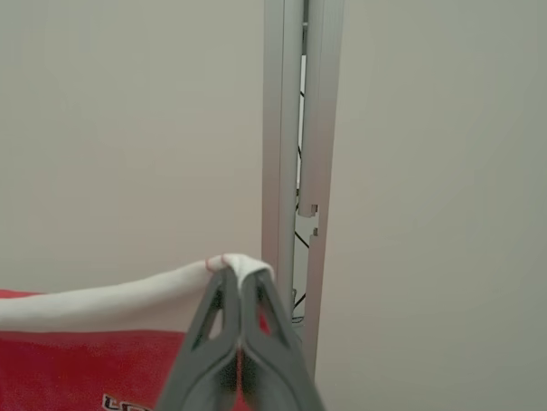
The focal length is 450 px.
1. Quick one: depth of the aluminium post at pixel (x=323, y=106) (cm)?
approximately 42.5 cm
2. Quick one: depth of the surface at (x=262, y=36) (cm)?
approximately 41.5 cm
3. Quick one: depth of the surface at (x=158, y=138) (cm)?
approximately 45.6 cm
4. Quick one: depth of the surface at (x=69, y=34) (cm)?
approximately 44.6 cm
